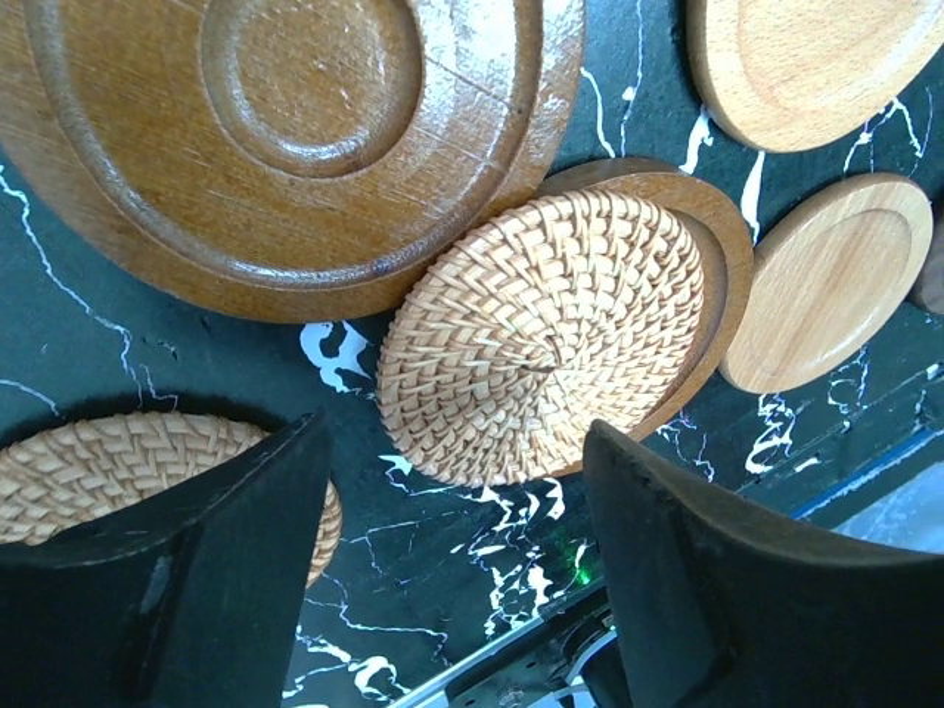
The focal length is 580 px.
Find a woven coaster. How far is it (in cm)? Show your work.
Position in the image: (552, 323)
Opposite edges: (387, 428), (694, 243)
Apparent size = sqrt((694 - 387)^2 + (428 - 243)^2) = 358 px
Actual size: about 9.5 cm
Distance = focal length * actual size / apparent size = 580 * 9.5 / 358 = 15.4 cm
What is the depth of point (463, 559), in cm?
23.9
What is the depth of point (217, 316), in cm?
13.8
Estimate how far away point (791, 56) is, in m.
0.144
